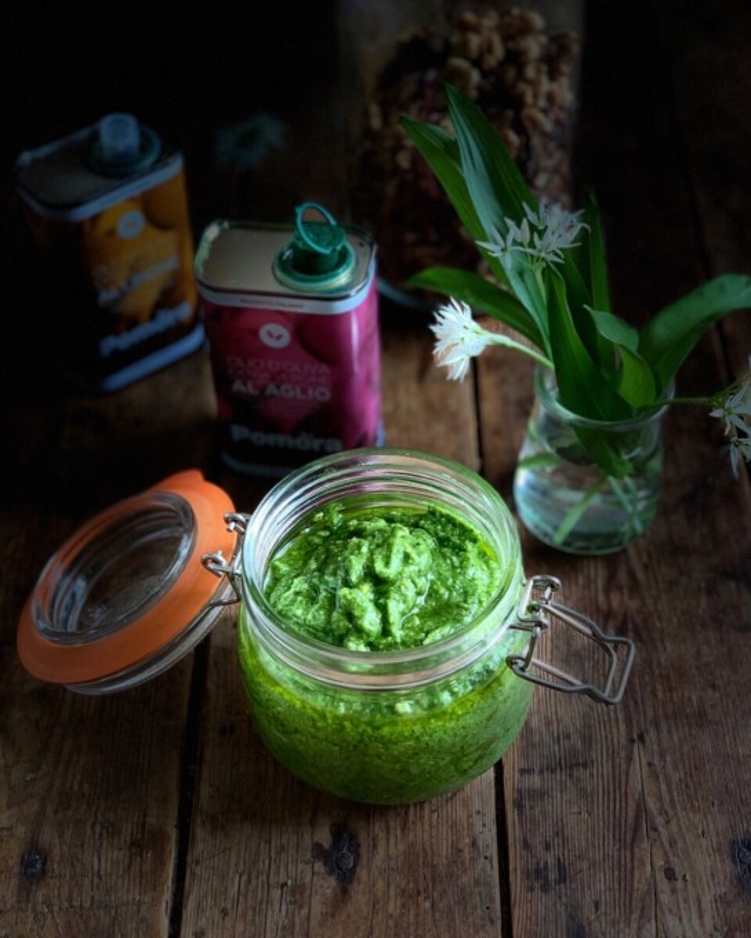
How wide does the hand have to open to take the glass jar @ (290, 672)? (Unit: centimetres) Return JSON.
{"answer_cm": 11.1}
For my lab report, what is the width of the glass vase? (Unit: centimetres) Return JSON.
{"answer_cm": 6.6}
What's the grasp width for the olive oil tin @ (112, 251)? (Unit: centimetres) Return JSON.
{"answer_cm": 6.5}
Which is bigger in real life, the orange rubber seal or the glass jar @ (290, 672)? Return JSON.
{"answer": "glass jar"}
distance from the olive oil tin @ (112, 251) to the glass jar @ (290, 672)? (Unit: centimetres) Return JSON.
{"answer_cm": 22.9}
